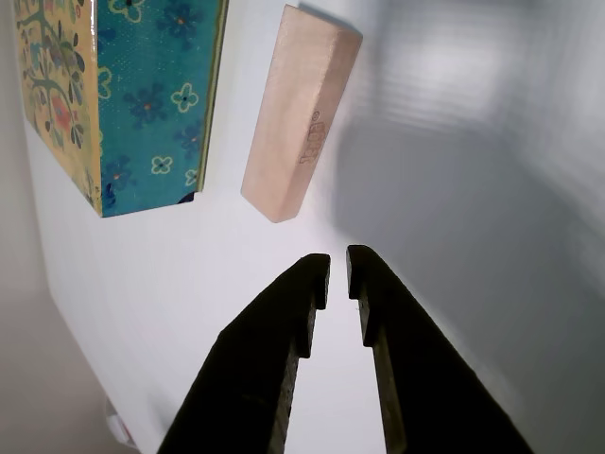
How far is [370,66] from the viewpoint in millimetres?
143

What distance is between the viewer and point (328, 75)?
0.478ft

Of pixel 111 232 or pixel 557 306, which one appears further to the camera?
pixel 111 232

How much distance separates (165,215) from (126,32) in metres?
0.12

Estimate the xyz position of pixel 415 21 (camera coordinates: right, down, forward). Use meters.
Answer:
(0.020, -0.054, 0.128)

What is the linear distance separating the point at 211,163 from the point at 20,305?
1.699ft

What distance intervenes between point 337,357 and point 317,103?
92mm

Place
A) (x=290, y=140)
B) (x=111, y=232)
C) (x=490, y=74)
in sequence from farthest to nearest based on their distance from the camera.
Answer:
(x=111, y=232) > (x=290, y=140) > (x=490, y=74)

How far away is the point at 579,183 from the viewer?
0.359 ft

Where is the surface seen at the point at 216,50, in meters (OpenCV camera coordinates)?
(-0.048, -0.067, 0.186)

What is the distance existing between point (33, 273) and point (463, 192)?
1.995 ft

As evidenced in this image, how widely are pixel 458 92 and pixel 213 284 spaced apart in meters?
0.15

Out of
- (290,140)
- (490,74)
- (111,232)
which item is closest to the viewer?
(490,74)

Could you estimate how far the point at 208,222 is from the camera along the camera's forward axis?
0.728 ft

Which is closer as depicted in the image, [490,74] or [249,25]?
[490,74]

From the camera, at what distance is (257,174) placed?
178mm

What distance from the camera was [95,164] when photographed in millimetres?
173

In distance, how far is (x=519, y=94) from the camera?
4.48 inches

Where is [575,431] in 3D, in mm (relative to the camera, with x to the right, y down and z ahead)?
(66, 58, 120)

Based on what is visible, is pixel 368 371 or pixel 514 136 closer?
pixel 514 136

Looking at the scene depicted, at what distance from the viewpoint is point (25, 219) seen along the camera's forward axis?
0.53 metres

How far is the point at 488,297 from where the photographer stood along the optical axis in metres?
0.13
